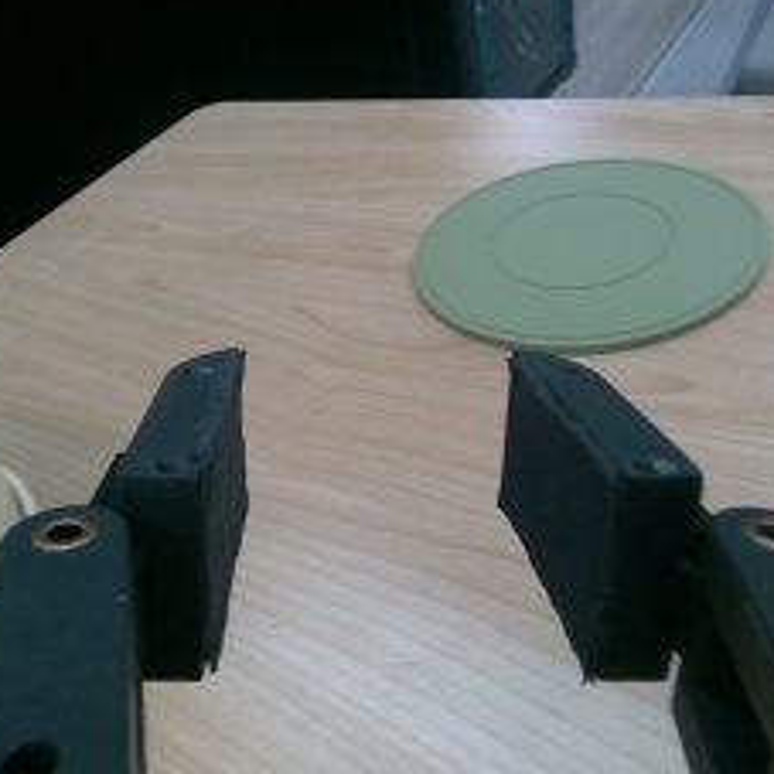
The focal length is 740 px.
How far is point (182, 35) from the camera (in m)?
1.307
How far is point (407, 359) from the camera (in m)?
0.327
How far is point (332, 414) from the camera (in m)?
0.313
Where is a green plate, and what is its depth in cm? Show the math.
Location: (591, 254)
Endpoints: (413, 266), (770, 244)
Apparent size = sqrt((770 - 413)**2 + (266 - 244)**2) = 358 px
Actual size ~ 15.6 cm
Depth = focal length * actual size / apparent size = 740 * 15.6 / 358 = 32.2 cm
